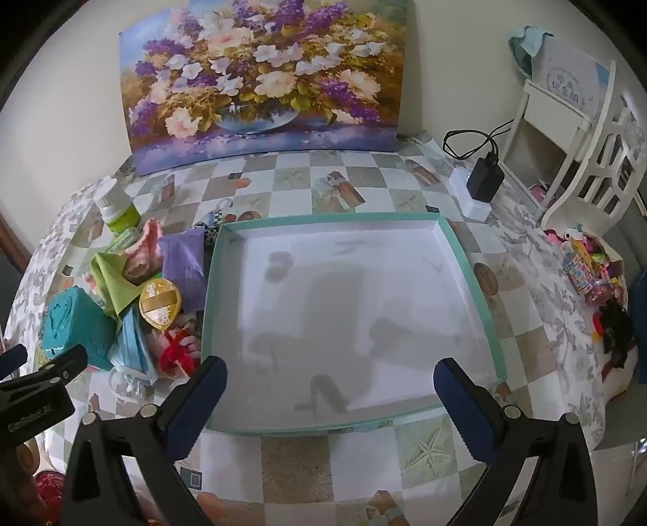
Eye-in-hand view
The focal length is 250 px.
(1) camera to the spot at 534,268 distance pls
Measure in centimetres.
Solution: Estimated at 31.5 centimetres.
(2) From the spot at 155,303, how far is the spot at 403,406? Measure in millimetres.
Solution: ~264 millimetres
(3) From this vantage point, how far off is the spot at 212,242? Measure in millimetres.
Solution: Roughly 278 millimetres from the viewpoint.
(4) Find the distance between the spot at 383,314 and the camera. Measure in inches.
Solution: About 10.3 inches.
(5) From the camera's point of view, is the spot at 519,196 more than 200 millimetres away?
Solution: yes
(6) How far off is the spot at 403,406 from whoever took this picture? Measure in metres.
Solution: About 0.210 metres.
